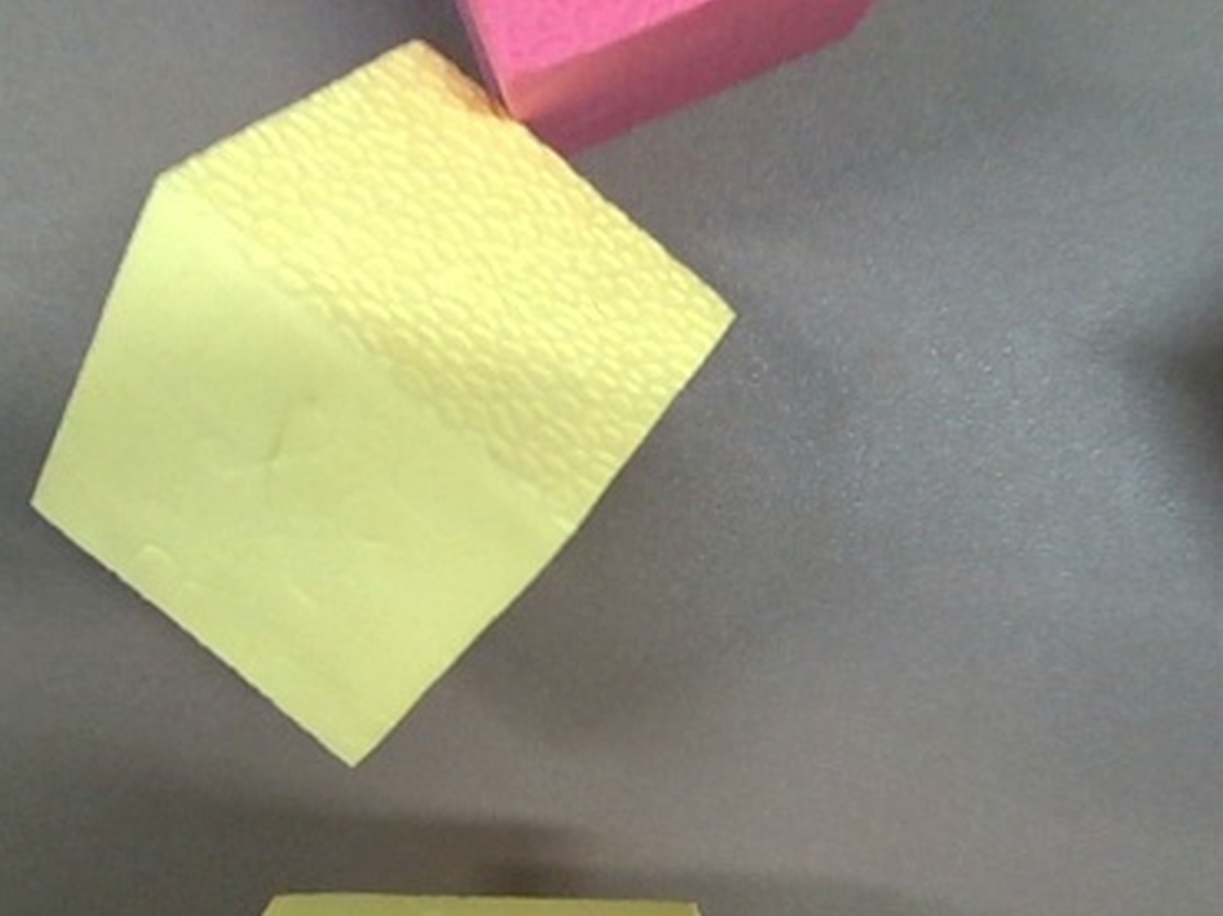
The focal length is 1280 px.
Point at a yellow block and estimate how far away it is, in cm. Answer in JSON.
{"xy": [388, 352], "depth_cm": 14.3}
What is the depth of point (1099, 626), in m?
0.23
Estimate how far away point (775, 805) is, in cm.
23.4
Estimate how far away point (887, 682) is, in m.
0.23
